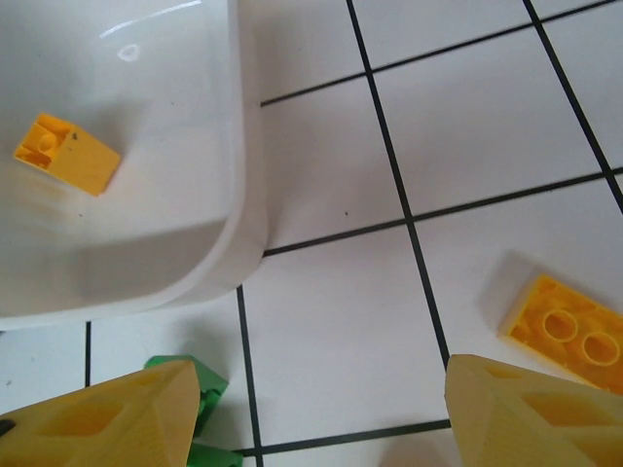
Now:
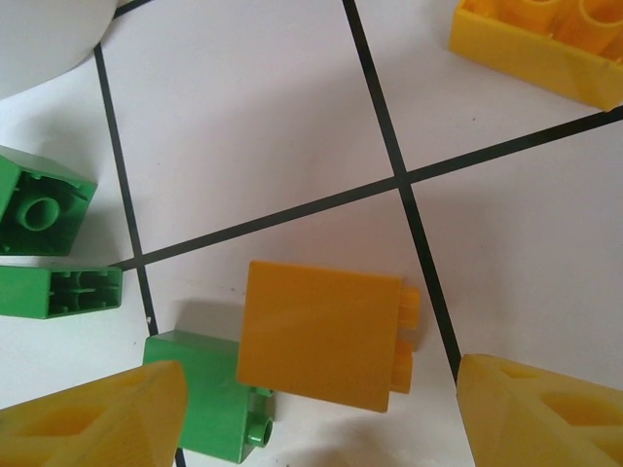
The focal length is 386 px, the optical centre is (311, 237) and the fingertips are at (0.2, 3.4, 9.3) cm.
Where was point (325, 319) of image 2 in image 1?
out of view
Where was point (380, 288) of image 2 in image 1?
out of view
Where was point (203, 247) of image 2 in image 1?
[313, 448]
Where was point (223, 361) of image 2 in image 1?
out of view
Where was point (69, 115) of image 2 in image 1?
[212, 325]
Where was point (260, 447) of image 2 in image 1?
out of view
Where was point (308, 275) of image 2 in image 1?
out of view
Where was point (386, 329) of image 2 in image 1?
out of view
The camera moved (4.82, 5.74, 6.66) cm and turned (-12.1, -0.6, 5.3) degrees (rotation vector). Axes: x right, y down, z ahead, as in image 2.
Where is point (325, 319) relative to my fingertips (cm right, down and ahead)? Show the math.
Same point in image 1: out of view, so can't triangulate
Depth by eye ≈ 9.7 cm
Right of the camera = (x − centre x) × depth ÷ focal length = (325 − 311) × 9.7 ÷ 386 = 0.4 cm
Down from the camera = (y − centre y) × depth ÷ focal length = (319 − 237) × 9.7 ÷ 386 = 2.1 cm
From the fingertips = (right, down, depth) − fingertips = (0.4, 2.1, 9.7) − (0.2, 3.4, 9.3) = (0.2, -1.3, 0.4) cm
Would closing now pinch that exact spot? maybe
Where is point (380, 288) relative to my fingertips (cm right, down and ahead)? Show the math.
Same point in image 1: out of view, so can't triangulate
Depth by eye ≈ 9.4 cm
Right of the camera = (x − centre x) × depth ÷ focal length = (380 − 311) × 9.4 ÷ 386 = 1.7 cm
Down from the camera = (y − centre y) × depth ÷ focal length = (288 − 237) × 9.4 ÷ 386 = 1.2 cm
From the fingertips = (right, down, depth) − fingertips = (1.7, 1.2, 9.4) − (0.2, 3.4, 9.3) = (1.5, -2.2, 0.1) cm
Would closing now pinch that exact spot? no
